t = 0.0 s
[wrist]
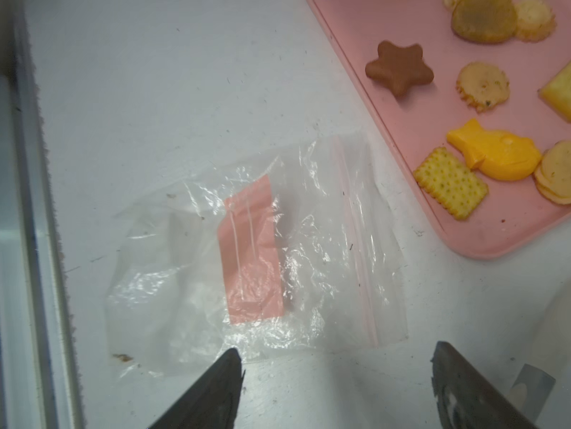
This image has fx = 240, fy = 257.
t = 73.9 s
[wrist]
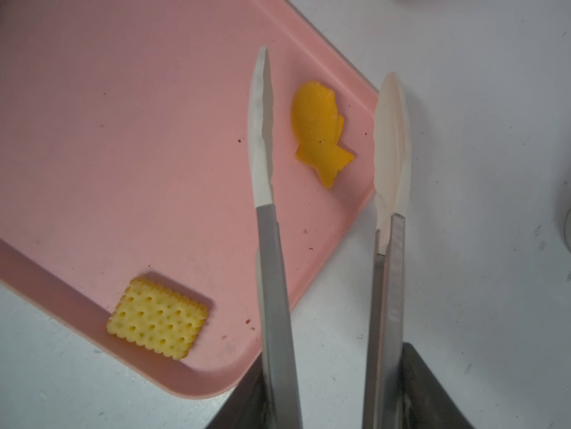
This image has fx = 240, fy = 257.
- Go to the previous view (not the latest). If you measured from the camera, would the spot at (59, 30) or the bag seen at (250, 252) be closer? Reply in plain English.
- The bag seen at (250, 252) is nearer.
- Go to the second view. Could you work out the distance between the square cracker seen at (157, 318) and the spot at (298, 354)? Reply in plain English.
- It comes to 0.092 m.
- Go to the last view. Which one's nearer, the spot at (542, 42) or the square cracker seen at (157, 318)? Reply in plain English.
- The square cracker seen at (157, 318) is nearer the lens.
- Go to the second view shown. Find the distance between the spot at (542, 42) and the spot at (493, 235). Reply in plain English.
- Approximately 0.190 m.
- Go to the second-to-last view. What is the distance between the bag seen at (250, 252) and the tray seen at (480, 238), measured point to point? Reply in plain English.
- That's roughly 0.165 m.
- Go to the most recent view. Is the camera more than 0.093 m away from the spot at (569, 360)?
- Yes
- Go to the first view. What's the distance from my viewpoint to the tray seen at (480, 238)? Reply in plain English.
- About 0.154 m.
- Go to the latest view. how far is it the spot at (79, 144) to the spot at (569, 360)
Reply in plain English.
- Around 0.419 m, point to point.
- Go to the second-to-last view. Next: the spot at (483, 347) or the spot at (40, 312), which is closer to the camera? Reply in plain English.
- That would be the spot at (483, 347).
